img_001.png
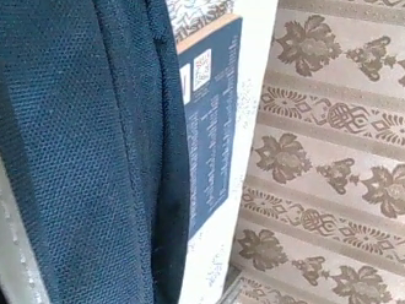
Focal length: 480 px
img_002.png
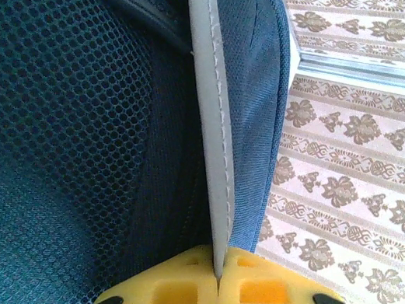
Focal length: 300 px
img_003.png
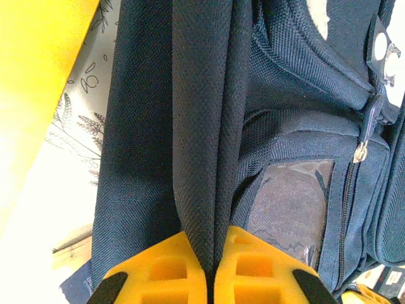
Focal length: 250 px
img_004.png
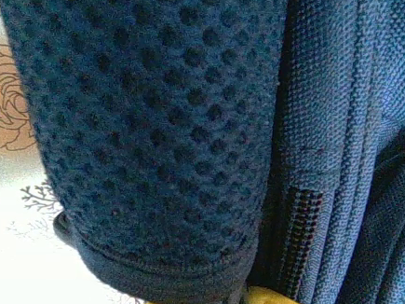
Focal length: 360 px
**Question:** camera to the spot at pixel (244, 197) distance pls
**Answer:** approx. 7 centimeters

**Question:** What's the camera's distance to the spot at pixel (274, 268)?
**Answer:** approx. 9 centimeters

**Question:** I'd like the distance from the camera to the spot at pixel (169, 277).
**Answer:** approx. 6 centimeters

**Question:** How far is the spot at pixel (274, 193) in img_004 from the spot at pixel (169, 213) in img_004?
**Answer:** approx. 3 centimeters

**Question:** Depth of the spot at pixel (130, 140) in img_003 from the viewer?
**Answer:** approx. 11 centimeters

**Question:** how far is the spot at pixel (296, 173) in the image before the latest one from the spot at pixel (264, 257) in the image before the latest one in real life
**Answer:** approx. 13 centimeters

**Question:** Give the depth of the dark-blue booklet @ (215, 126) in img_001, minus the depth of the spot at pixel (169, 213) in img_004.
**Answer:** 35 centimeters

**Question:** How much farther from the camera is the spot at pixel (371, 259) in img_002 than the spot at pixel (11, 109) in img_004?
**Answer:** 49 centimeters

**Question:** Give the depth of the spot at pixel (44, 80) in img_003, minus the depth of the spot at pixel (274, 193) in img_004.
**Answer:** 3 centimeters

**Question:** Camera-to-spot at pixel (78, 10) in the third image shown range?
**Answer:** approx. 11 centimeters

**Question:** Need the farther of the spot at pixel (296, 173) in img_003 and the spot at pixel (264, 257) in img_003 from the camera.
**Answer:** the spot at pixel (296, 173) in img_003

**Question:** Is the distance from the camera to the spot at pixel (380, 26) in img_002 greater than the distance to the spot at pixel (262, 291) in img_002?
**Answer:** yes

